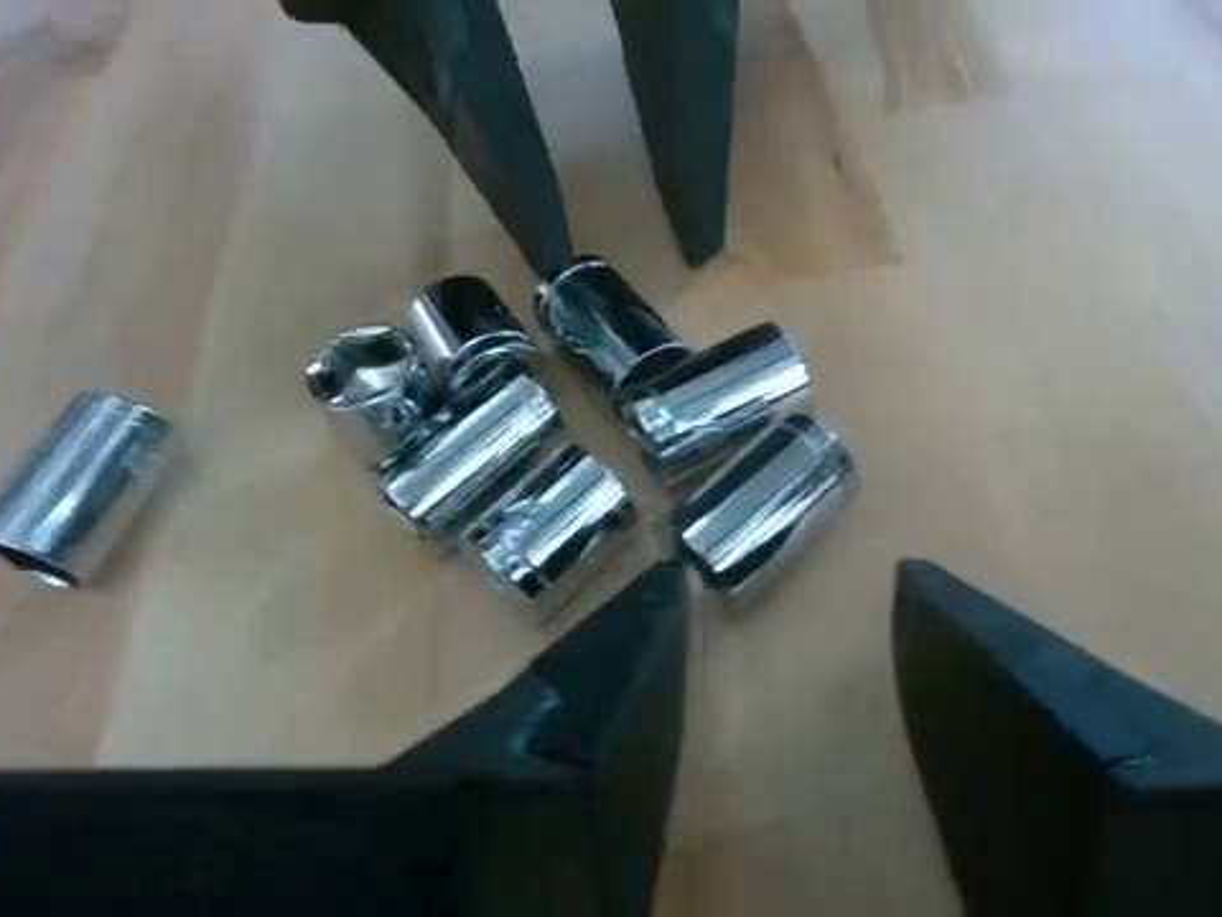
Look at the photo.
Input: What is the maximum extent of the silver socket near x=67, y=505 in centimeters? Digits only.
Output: 2.8
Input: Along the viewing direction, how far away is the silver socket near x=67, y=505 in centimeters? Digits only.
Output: 11.7
